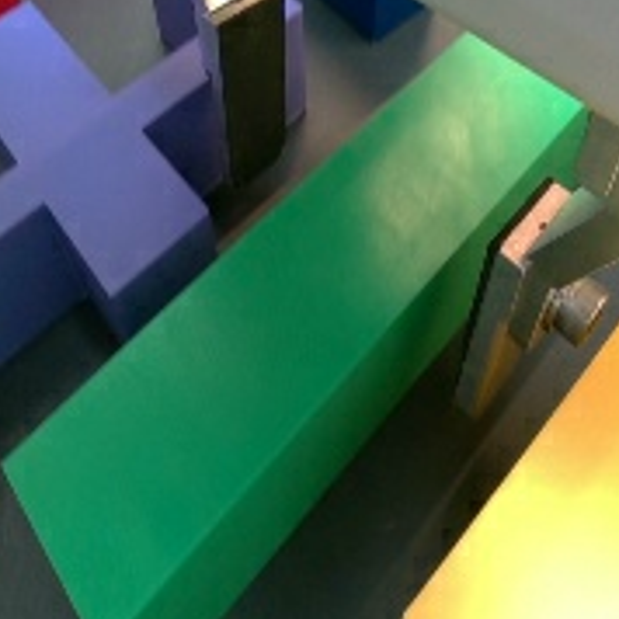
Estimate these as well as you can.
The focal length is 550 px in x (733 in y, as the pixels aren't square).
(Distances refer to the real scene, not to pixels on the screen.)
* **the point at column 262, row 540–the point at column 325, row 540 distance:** 19 mm
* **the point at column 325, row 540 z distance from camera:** 133 mm
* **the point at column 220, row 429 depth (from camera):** 107 mm
